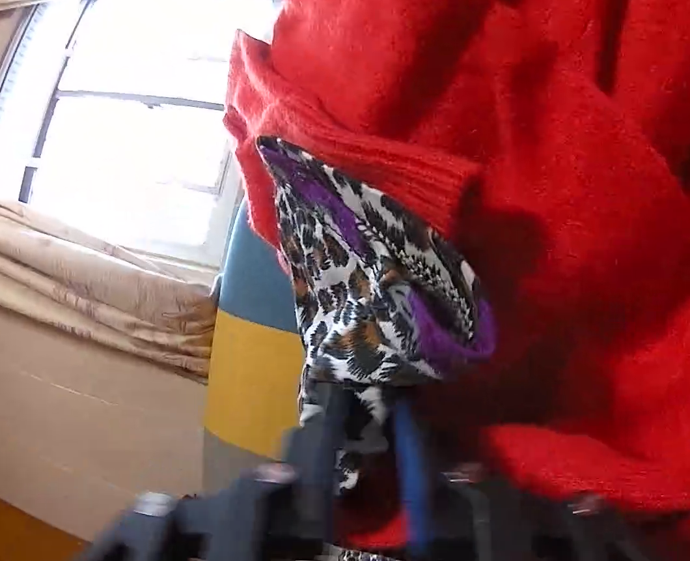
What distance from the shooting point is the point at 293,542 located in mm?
64

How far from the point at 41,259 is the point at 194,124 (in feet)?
2.349

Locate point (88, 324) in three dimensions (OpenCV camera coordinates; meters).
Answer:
(-0.836, 0.137, 1.109)

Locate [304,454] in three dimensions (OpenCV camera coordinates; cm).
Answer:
(-0.9, 4.0, 8.5)

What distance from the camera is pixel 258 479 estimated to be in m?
0.075

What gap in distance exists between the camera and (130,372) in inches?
50.03

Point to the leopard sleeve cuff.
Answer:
(378, 288)

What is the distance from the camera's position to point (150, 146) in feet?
4.262

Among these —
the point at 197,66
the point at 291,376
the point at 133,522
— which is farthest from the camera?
the point at 197,66

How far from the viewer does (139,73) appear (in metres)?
1.273

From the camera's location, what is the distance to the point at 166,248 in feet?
4.262

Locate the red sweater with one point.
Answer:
(593, 158)

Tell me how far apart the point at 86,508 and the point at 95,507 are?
0.057 meters

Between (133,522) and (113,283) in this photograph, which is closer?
(133,522)

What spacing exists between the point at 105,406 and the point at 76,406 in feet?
0.475

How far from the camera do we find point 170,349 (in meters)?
1.168

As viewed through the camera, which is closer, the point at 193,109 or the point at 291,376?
the point at 291,376

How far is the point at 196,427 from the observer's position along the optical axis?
1.306 metres

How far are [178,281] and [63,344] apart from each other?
2.157 ft
